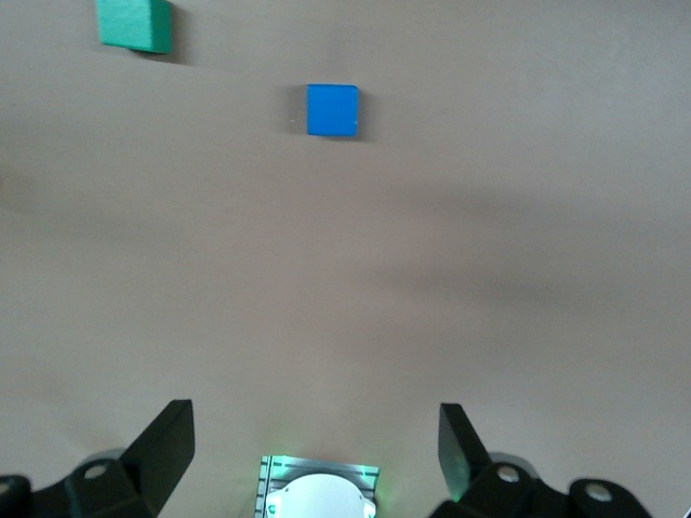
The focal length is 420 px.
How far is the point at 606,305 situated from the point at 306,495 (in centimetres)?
53.0

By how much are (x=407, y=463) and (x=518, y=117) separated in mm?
554

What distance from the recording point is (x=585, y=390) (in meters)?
0.636

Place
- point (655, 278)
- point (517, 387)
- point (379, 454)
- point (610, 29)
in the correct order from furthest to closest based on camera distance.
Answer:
point (379, 454)
point (517, 387)
point (655, 278)
point (610, 29)

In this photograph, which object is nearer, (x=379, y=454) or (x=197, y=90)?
(x=197, y=90)

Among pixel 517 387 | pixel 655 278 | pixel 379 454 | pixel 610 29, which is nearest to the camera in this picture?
pixel 610 29

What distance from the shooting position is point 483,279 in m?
0.557

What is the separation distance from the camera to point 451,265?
0.548 meters

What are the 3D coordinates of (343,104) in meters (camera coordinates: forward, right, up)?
(0.418, -0.002, 0.155)

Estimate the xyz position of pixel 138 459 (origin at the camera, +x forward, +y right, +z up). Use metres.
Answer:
(0.113, -0.056, -0.054)

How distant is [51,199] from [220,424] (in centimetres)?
39.5

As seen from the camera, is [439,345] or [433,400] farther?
[433,400]

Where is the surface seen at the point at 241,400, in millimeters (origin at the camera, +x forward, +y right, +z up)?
(632, -157, -215)

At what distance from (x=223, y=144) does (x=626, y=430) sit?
0.750m

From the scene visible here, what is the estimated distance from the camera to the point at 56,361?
0.599 meters

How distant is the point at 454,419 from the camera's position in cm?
13.2

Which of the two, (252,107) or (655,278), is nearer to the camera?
(252,107)

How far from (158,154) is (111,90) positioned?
80 mm

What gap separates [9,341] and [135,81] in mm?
413

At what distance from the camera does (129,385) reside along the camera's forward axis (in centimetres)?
61.8

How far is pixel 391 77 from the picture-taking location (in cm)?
45.7

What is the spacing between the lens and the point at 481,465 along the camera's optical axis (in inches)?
4.43

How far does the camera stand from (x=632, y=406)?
0.649m
